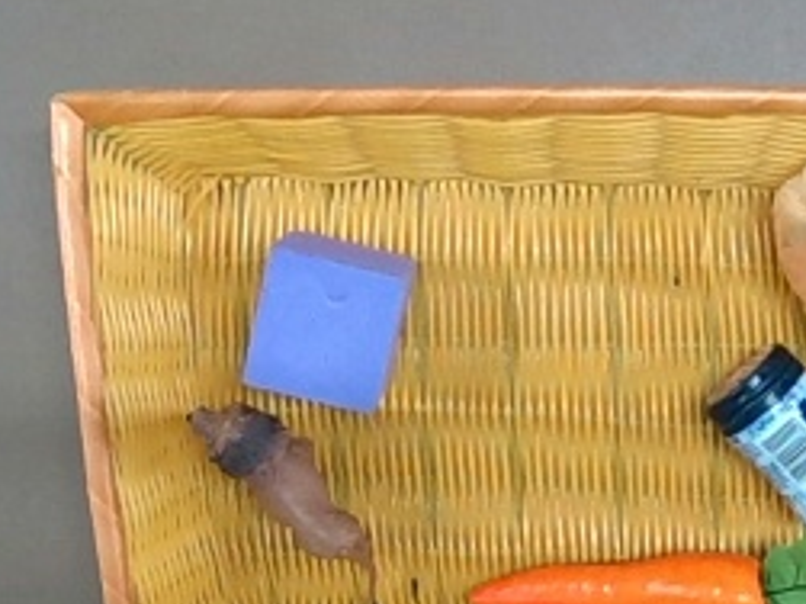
Which of the purple block @ column 332, row 297 or the yellow basket @ column 582, row 226 would be the wrong answer to 'which is smaller in real life?'
the yellow basket

Would tapping the yellow basket @ column 582, row 226 from the left move it closer to the middle of the image?
no

If the arm's fingers were set just wide enough for the yellow basket @ column 582, row 226, would they be too narrow for the purple block @ column 332, row 297?
no

